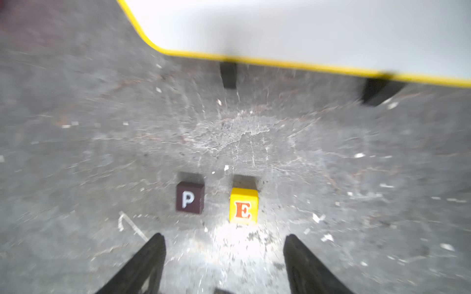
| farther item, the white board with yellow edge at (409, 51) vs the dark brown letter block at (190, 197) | The dark brown letter block |
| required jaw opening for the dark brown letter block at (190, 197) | 3.2 centimeters |
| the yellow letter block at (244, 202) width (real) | 2.9 centimeters |
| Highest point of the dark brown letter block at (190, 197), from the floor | 1.5 centimeters |
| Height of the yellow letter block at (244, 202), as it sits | 1.9 centimeters |
